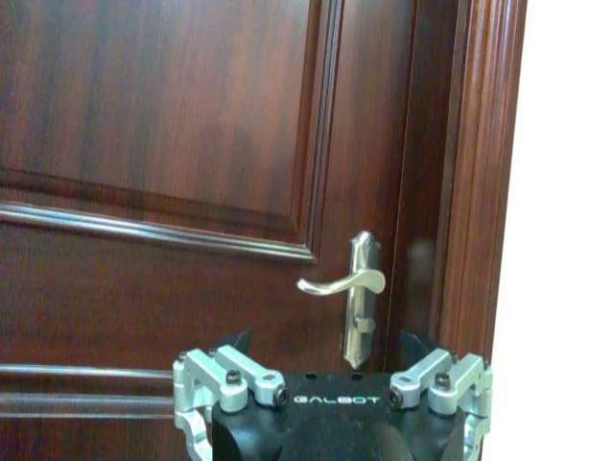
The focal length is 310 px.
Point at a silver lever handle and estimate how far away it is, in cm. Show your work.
Pixel: (369, 279)
Endpoints: (296, 284), (385, 280)
Apparent size = √((385 - 296)² + (284 - 280)²) = 89 px
True size ≈ 12.1 cm
Distance from the camera = focal length × true size / apparent size = 310 × 12.1 / 89 = 42.1 cm
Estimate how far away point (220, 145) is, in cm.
41.4
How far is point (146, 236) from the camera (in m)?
0.40
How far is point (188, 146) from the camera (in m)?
0.40
